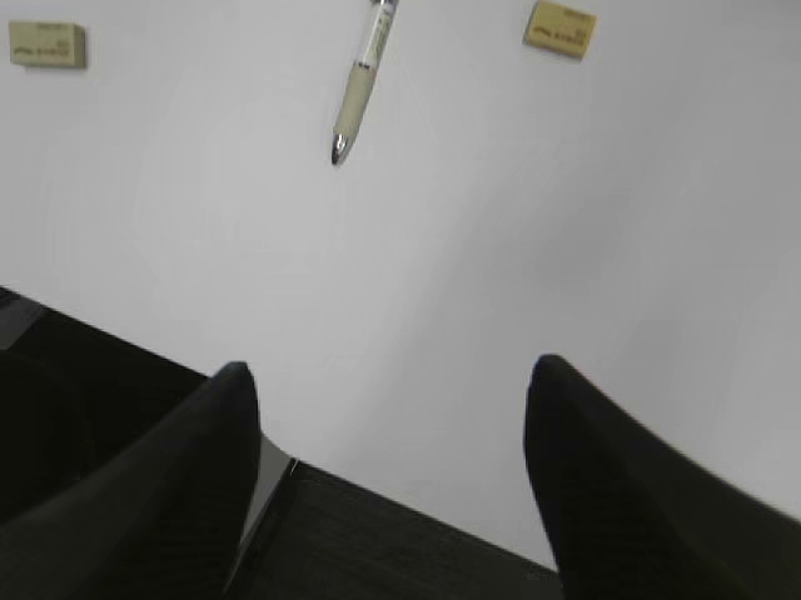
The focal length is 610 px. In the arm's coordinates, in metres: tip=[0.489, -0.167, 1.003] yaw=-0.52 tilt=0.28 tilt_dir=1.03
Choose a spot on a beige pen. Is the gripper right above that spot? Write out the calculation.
Beige pen: at (363, 80)
Going straight down, the gripper lands at: (386, 263)
Gap right in the image ≈ -0.011 m
Gap up in the image ≈ 0.096 m
Image right, in the arm's axes = (cos(yaw), sin(yaw)) = (cos(-0.52), sin(-0.52)) = (0.868, -0.497)
Image up, in the arm's axes = (-sin(yaw), cos(yaw)) = (0.497, 0.868)
Move = gap right · image right + gap up · image up = -0.011 · (0.868, -0.497) + 0.096 · (0.497, 0.868) = (0.038, 0.089) m
Goal = tip + move = (0.489, -0.167) + (0.038, 0.089) = (0.527, -0.078) m
Distance to move = √(0.038² + 0.089²) = 0.097 m
Lined up (within 0.02 m)? 0.097 ≥ 0.02, so no
